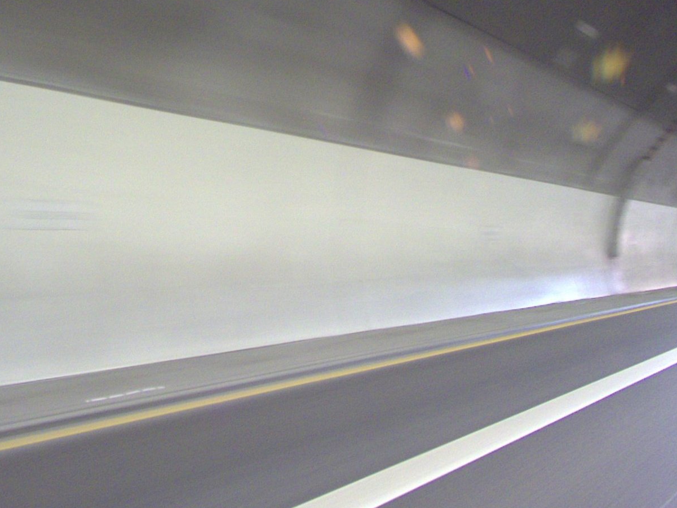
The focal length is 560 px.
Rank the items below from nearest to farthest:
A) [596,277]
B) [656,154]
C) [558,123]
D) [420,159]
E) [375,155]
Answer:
[375,155], [420,159], [558,123], [596,277], [656,154]

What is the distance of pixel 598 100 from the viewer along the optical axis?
14.2 m

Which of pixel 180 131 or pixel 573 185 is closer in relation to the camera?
pixel 180 131

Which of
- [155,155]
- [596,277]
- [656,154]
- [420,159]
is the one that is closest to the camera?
[155,155]

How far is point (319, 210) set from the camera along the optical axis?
9043mm

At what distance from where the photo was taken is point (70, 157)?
5836mm

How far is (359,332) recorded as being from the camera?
9.23 meters

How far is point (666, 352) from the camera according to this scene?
8707 mm

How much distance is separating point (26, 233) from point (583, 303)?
44.0 feet

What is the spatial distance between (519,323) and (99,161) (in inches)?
311

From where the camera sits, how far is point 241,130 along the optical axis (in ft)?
24.5

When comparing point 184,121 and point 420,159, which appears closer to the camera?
point 184,121

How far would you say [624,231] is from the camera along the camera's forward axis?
19.4 m

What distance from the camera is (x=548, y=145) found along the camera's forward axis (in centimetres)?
1400

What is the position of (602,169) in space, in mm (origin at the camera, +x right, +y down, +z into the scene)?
(7284, -2307, 17057)

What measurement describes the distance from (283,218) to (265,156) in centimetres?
99

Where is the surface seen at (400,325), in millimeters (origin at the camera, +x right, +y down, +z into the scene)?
(1051, 1214, 10286)

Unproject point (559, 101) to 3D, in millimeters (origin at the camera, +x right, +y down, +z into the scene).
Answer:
(4733, -3227, 13094)

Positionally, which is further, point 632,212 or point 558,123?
point 632,212

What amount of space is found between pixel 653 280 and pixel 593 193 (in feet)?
19.9

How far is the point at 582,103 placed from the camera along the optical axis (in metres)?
13.8

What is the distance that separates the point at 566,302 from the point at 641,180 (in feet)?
22.4

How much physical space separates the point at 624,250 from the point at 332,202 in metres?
13.7
